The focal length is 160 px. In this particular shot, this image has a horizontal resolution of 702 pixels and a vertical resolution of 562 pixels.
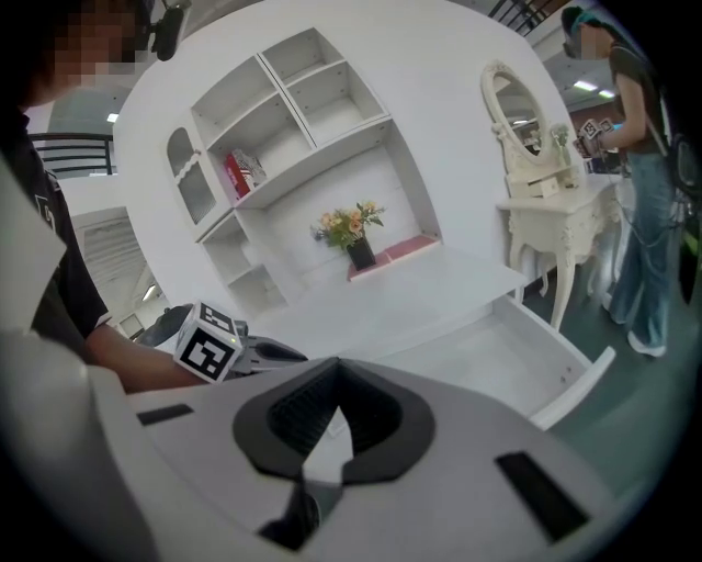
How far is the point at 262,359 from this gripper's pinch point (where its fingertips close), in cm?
16.6

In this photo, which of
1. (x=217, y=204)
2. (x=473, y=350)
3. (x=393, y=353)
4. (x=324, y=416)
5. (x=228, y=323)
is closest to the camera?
(x=324, y=416)

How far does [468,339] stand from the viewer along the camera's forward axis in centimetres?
34.0

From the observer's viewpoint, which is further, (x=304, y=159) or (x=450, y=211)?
(x=450, y=211)

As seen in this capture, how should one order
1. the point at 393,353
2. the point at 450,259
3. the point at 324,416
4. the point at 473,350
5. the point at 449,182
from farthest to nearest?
the point at 449,182 → the point at 450,259 → the point at 393,353 → the point at 473,350 → the point at 324,416

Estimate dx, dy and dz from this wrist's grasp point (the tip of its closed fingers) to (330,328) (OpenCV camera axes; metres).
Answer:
(-0.037, 0.086, 0.362)

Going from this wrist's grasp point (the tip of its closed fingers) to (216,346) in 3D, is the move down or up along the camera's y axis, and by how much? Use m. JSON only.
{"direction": "down", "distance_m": 0.023}

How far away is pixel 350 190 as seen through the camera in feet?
2.473

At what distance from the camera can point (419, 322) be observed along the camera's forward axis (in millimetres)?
329

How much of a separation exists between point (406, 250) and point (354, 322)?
1.338 feet

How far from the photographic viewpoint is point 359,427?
0.083 metres

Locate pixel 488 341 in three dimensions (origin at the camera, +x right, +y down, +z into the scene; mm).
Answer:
(332, 143, 304)

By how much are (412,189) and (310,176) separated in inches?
18.55

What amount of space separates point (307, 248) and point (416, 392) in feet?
2.857

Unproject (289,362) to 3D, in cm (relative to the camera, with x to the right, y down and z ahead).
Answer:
(-8.6, 12.4, 22.9)

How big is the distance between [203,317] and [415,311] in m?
0.390

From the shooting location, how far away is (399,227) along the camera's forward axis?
801 mm

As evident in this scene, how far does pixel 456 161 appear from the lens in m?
0.654

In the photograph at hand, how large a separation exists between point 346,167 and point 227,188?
0.546 metres

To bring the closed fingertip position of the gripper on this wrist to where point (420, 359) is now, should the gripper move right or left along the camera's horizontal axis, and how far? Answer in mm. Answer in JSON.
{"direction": "right", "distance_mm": 192}

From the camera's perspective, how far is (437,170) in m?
0.684

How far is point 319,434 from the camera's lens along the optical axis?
0.083 m

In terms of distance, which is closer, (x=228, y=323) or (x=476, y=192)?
(x=228, y=323)

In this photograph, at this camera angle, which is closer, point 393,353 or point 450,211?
point 393,353

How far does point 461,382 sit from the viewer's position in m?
0.267

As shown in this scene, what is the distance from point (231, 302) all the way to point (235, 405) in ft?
4.108

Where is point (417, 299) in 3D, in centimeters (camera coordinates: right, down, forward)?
(18.0, 4.7, 39.9)
